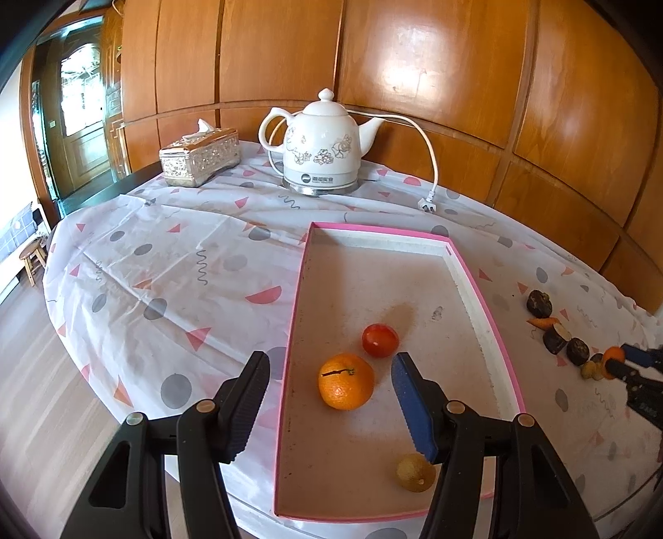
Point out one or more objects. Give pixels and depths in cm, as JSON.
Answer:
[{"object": "small red fruit", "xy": [379, 339], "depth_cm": 20.0}, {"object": "pink-rimmed tray", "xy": [421, 283], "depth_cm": 28.5}, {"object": "tissue box", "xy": [201, 157], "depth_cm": 44.1}, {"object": "yellowish fruit", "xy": [415, 473], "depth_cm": 12.4}, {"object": "white kettle", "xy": [321, 145], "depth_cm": 38.0}]

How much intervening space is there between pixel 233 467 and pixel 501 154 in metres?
0.634

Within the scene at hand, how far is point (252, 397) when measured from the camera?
0.292 ft

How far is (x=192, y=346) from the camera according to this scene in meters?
0.203

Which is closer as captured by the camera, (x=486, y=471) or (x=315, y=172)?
(x=486, y=471)

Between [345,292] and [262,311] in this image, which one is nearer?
[262,311]

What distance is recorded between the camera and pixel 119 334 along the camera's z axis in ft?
0.648

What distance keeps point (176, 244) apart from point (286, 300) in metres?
0.200

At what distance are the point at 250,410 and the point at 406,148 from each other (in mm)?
551

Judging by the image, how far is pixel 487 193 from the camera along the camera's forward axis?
446 millimetres

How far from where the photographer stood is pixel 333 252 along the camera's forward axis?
1.024 ft

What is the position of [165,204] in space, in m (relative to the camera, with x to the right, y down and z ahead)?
(-0.321, -0.165, 0.402)

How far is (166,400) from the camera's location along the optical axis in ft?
0.538

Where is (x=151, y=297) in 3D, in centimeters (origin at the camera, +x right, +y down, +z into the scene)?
(-20.1, 0.9, 23.7)

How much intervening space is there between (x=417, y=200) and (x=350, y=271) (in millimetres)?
277

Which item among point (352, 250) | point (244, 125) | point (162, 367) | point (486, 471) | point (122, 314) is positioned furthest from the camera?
point (244, 125)

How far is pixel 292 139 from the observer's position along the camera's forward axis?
39.1 cm

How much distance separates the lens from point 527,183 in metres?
0.382
